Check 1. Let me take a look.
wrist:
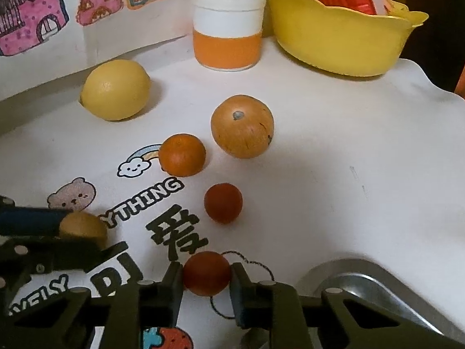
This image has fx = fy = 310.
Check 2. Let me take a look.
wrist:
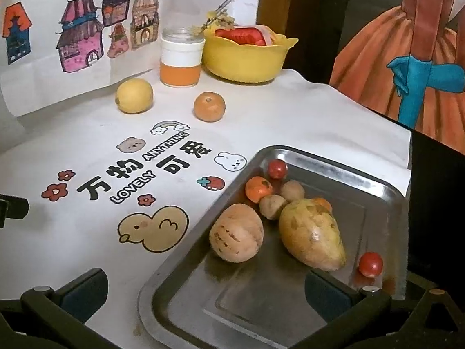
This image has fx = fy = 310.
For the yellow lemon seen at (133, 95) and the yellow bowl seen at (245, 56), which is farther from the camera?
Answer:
yellow bowl
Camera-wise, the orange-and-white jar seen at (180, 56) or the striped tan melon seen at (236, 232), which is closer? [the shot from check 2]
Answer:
striped tan melon
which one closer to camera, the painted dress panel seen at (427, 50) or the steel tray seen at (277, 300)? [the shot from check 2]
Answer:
steel tray
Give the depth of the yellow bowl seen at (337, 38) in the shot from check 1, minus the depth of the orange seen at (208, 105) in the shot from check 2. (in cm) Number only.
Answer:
-17.6
